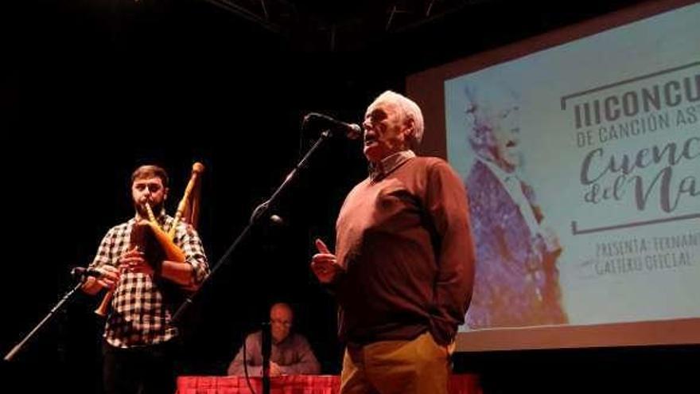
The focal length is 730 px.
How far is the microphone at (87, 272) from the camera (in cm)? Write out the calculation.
Edges: (70, 272), (101, 272)
Real size across the line of sight ≈ 11.4 cm
Apparent size = 101 - 70 = 31 px
Depth = focal length × real size / apparent size = 730 × 11.4 / 31 = 268.5 cm
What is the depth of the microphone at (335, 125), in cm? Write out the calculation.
Edges: (302, 120), (362, 131)
Real size across the line of sight ≈ 20.4 cm
Apparent size = √((362 - 302)² + (131 - 120)²) = 61 px
Depth = focal length × real size / apparent size = 730 × 20.4 / 61 = 244.1 cm
